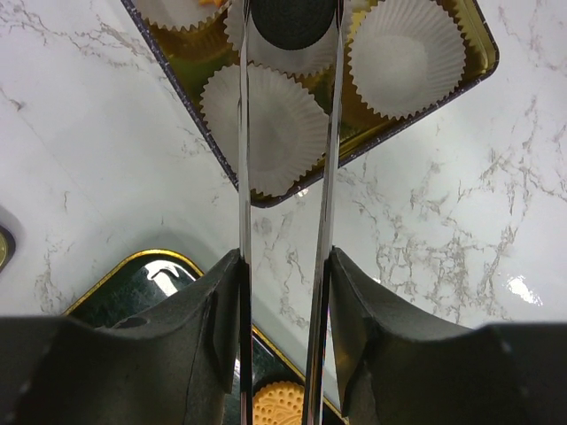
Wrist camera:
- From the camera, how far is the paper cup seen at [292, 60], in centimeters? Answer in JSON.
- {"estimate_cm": 20.0}
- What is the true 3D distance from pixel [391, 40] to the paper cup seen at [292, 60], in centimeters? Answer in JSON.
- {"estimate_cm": 6.6}
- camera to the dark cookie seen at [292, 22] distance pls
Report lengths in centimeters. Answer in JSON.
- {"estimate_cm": 18.3}
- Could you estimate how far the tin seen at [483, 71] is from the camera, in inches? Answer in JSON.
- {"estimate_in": 8.0}
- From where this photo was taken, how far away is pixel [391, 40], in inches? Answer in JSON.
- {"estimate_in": 8.4}
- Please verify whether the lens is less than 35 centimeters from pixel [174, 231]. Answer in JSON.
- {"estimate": true}
